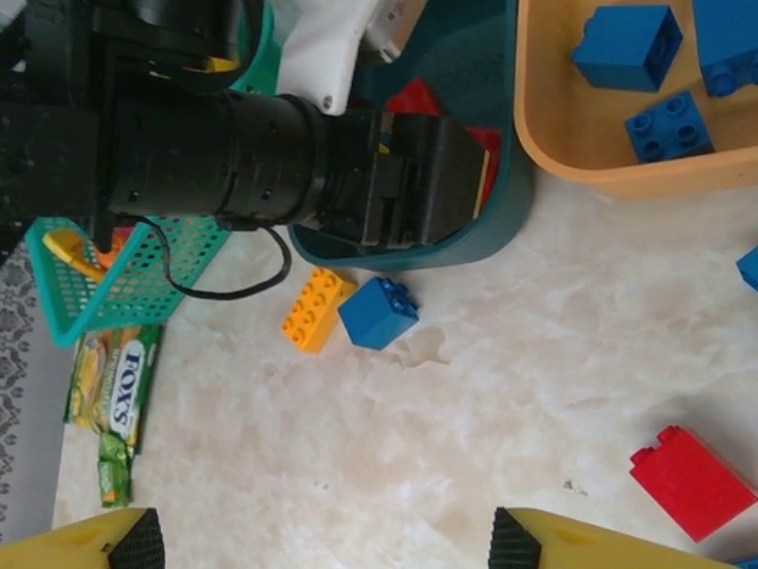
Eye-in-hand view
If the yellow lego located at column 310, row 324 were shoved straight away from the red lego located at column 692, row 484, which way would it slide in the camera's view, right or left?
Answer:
Left
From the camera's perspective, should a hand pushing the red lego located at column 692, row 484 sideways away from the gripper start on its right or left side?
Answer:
Left
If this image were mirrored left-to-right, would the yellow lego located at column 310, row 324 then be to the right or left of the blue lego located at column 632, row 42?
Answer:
Right
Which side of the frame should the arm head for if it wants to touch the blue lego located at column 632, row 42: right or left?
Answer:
Right
